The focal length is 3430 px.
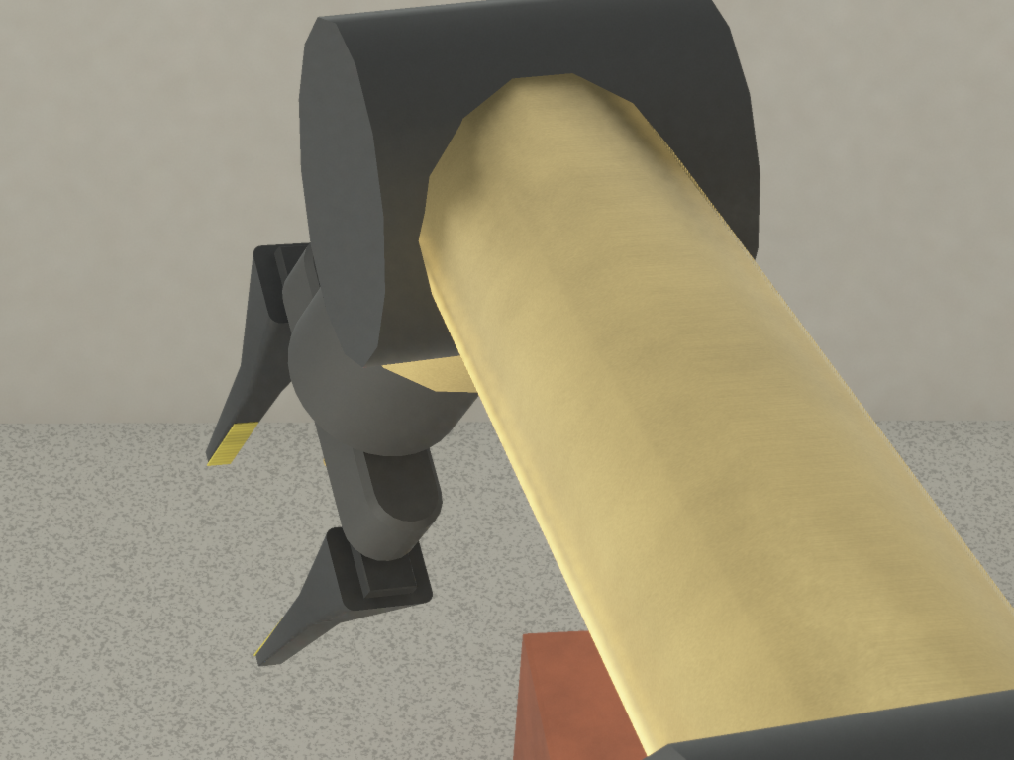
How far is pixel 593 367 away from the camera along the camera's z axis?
31.71 inches

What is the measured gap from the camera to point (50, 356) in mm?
3345

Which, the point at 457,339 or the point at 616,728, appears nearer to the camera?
the point at 457,339

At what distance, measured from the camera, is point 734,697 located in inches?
25.96

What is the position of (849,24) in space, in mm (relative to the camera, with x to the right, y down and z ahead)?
(318, -331, 3193)

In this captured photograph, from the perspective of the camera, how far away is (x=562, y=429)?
80.0 centimetres

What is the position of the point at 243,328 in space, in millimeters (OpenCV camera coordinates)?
(-257, -51, 3344)

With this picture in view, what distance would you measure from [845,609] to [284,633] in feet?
1.93

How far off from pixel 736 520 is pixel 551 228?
194mm

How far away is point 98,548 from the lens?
3.24 m

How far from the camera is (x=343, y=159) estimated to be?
1018 millimetres

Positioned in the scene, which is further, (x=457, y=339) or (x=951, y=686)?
(x=457, y=339)

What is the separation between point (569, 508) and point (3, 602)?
8.010ft

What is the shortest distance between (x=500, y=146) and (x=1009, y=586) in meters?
2.38

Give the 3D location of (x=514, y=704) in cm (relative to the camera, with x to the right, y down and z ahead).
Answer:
(0.7, 29.3, 309.6)

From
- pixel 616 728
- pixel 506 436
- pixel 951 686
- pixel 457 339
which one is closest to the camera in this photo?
pixel 951 686

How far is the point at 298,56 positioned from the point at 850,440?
8.064 ft

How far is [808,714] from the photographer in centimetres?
63.3

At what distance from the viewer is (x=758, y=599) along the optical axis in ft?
2.22

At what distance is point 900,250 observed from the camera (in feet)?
11.00

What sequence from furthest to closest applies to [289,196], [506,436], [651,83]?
[289,196] → [651,83] → [506,436]

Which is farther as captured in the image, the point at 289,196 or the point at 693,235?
the point at 289,196

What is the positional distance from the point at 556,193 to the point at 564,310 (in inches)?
2.84
